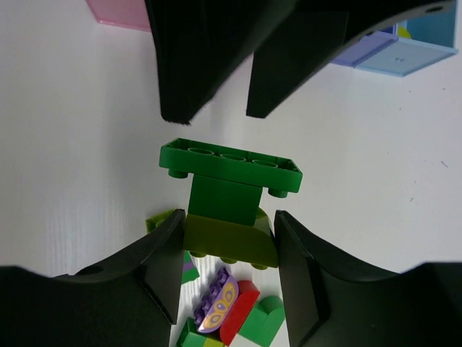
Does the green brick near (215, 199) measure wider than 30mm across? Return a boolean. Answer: false
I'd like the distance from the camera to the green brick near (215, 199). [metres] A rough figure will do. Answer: 0.13m
